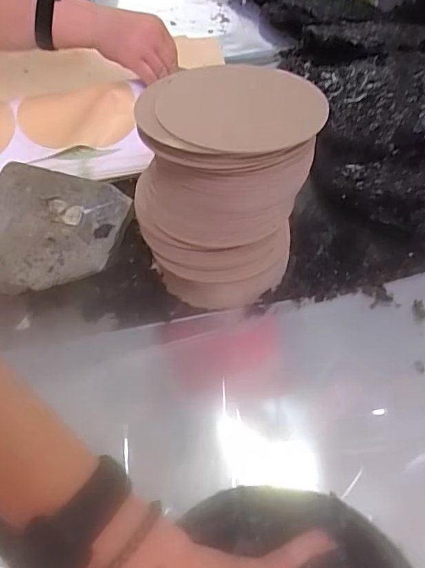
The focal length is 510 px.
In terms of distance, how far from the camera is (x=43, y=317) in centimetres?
52.3

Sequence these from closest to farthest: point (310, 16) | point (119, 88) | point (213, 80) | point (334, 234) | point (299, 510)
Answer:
point (299, 510) < point (213, 80) < point (334, 234) < point (119, 88) < point (310, 16)

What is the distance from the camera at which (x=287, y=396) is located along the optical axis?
0.457 meters

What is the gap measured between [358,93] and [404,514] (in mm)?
471

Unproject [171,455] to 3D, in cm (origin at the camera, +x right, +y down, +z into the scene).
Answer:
(-3.3, 14.1, 43.7)

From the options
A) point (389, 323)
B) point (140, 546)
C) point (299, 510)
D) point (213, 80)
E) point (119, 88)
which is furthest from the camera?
point (119, 88)

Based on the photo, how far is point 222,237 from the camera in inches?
17.35

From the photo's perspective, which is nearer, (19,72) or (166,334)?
(166,334)

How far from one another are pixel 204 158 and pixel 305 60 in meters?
0.472

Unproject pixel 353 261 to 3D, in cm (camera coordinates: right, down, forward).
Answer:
(15.6, -2.5, 55.7)

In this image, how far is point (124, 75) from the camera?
0.690 meters

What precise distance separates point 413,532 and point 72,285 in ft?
1.237

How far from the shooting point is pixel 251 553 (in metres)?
0.337

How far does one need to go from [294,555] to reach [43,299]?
1.094 feet

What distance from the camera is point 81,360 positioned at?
0.489m

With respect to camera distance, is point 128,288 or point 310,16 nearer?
point 128,288

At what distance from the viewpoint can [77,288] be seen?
0.535 meters

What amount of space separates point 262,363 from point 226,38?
71.4 centimetres

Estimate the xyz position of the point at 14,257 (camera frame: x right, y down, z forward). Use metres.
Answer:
(-0.199, -0.028, 0.532)

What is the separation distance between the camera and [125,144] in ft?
2.045

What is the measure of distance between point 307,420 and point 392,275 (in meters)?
0.193

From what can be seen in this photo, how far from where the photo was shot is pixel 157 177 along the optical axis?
452 millimetres

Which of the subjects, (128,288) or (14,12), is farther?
(14,12)
